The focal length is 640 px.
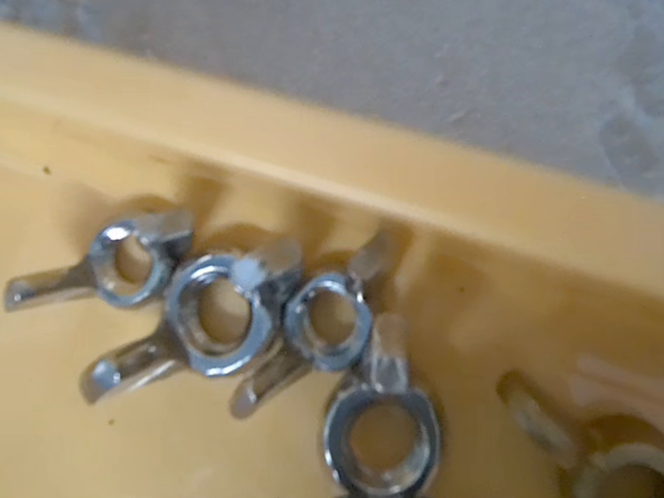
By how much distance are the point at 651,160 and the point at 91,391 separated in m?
0.107

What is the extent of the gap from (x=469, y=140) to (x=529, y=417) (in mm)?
44

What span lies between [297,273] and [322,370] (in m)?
0.016

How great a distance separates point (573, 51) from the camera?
0.105 meters

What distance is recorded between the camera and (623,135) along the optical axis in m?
0.104

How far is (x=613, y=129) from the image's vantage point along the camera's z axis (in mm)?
104

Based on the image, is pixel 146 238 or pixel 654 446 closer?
pixel 654 446

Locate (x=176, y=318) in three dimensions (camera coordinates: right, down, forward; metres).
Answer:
(-0.027, 0.011, 0.116)

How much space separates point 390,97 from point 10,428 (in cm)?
9.3

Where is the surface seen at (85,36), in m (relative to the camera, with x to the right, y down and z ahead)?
(-0.048, -0.039, 0.126)

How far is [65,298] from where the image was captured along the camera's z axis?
0.127 m

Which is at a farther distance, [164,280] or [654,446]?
[164,280]

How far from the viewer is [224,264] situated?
11.3 centimetres

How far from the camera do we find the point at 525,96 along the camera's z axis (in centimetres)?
10.7

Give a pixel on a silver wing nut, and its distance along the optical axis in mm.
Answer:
(383,441), 111 mm

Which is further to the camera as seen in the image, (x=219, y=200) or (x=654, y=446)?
(x=219, y=200)

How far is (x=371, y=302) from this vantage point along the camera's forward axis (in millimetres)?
109

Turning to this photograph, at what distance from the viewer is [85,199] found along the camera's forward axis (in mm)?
126
